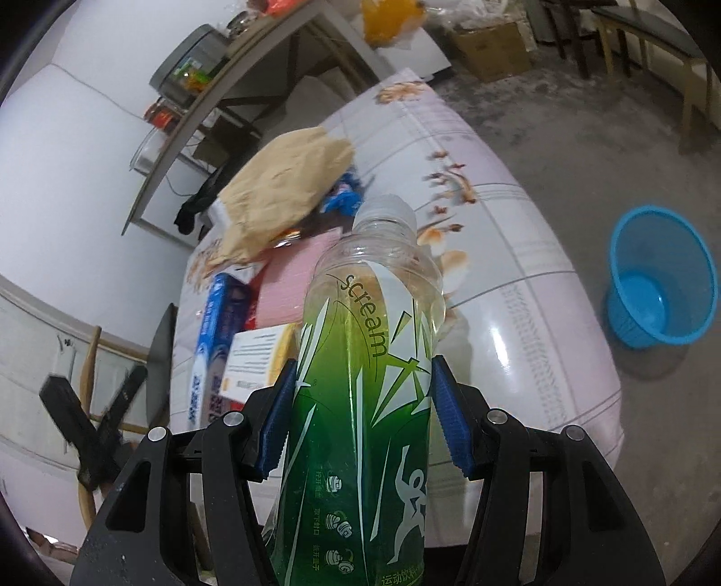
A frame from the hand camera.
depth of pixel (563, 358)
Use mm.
131 mm
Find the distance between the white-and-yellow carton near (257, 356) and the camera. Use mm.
219 mm
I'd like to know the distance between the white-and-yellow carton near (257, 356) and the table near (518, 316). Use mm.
202 mm
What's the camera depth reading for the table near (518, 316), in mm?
153 mm
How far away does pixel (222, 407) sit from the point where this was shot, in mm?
258 mm
